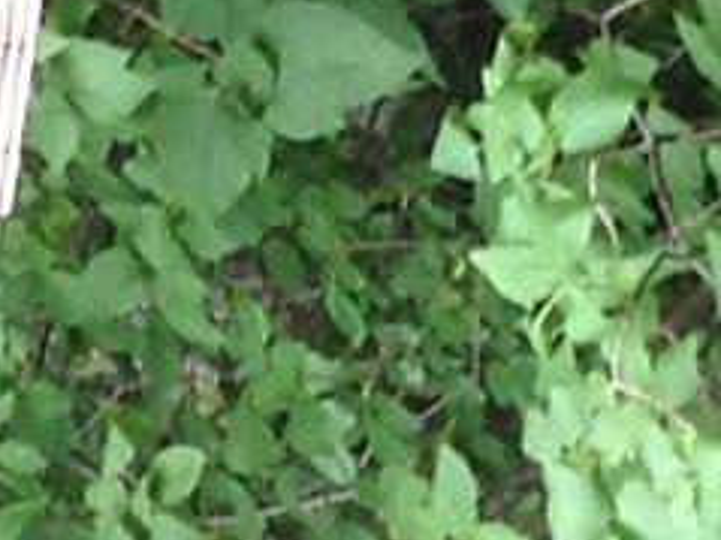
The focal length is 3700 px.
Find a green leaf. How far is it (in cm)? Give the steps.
Location: (330, 64)
Edges: (276, 79), (420, 49)
Size in pixels = sqrt((420 - 276)**2 + (79 - 49)**2) = 147 px
Actual size ~ 6.1 cm
Distance from the camera = focal length * actual size / size in pixels = 3700 * 6.1 / 147 = 153.5 cm
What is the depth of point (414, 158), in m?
1.973
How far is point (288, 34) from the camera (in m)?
1.548
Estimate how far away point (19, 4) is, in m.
1.372
